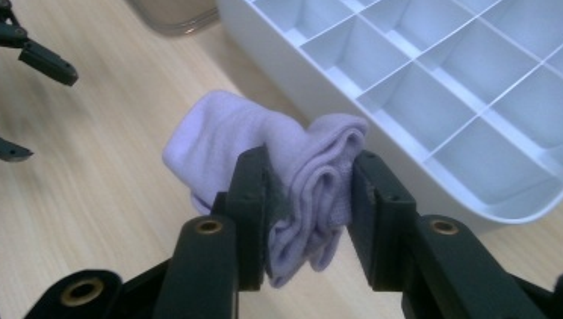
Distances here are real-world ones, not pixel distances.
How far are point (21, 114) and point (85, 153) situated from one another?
75 mm

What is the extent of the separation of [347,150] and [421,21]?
27.5 cm

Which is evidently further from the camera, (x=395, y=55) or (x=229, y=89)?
(x=229, y=89)

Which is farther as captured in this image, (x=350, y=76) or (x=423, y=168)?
(x=350, y=76)

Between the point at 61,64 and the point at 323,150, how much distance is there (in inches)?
9.81

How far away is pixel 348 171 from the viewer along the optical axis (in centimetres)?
9.4

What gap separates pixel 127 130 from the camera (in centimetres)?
27.8

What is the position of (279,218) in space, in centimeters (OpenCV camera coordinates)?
(-0.1, 1.6, 9.1)

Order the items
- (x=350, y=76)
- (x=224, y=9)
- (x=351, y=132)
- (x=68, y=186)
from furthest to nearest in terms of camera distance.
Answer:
(x=350, y=76) > (x=224, y=9) > (x=68, y=186) > (x=351, y=132)

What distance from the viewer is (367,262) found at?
0.082 metres

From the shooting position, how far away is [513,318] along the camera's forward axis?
47 millimetres

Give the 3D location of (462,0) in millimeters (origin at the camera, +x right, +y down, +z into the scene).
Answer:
(189, -166, 340)

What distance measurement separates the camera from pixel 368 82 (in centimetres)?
29.9

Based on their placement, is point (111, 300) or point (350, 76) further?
point (350, 76)

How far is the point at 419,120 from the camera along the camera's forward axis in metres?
0.275

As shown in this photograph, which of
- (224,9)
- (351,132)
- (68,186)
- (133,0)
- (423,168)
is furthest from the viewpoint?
(133,0)

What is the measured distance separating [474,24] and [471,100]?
0.065 m

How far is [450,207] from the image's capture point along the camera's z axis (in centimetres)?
18.7

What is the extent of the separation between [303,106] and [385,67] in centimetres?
7.6

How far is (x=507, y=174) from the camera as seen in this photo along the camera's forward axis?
233mm

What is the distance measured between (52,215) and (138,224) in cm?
6.7

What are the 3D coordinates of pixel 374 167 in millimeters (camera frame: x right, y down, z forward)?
(25, 2, 89)

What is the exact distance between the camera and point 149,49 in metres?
0.315
